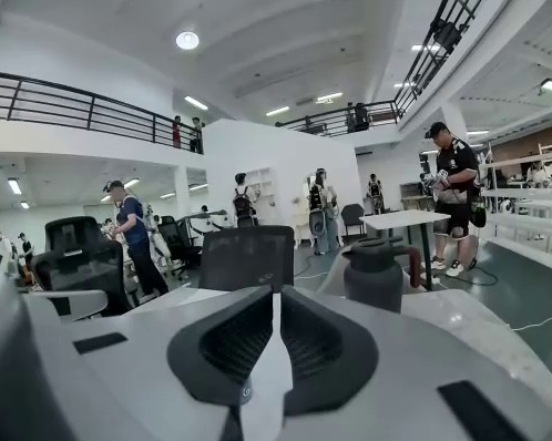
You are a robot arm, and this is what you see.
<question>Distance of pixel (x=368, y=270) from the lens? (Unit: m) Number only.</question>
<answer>0.305</answer>
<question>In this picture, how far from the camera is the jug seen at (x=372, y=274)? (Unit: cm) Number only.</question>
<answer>30.0</answer>
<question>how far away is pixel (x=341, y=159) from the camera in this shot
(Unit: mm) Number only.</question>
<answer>3219</answer>
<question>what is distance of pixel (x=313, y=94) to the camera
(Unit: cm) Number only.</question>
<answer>610.8</answer>
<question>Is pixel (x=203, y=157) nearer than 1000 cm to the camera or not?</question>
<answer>Yes</answer>
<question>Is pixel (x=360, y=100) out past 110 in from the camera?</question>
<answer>Yes</answer>
